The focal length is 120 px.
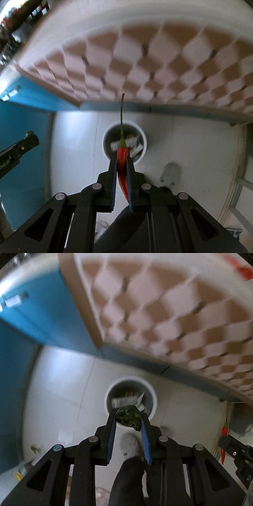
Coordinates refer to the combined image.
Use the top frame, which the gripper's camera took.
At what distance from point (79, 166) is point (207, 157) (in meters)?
1.04

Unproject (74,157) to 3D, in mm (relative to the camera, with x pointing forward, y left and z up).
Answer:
(987, 467, -280)

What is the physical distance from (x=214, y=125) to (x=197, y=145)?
0.669ft

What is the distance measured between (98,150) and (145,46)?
86.8 centimetres

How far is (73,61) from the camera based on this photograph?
0.655ft

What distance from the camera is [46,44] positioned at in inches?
5.56

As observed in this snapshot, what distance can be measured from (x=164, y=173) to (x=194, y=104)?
0.58m

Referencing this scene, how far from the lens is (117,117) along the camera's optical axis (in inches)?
35.99

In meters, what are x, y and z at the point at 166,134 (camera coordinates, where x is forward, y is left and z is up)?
(0.790, -0.275, -0.053)

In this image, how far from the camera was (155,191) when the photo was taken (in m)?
0.07

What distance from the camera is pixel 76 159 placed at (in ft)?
3.21

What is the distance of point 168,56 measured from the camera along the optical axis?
0.17 meters

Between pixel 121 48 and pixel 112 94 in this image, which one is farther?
pixel 112 94

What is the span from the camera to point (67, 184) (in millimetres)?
986

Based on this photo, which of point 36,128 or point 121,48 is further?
point 36,128

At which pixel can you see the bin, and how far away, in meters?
(144, 140), 0.570 meters

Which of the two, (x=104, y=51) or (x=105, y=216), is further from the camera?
(x=105, y=216)

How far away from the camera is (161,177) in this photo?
0.76 m

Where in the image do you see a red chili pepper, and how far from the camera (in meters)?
[122, 159], 0.126 meters
